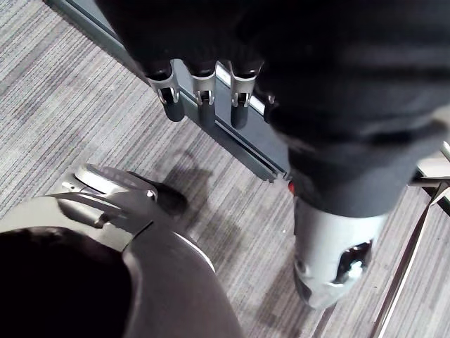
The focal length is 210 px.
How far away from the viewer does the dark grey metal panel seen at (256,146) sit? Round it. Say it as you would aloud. Twenty inches
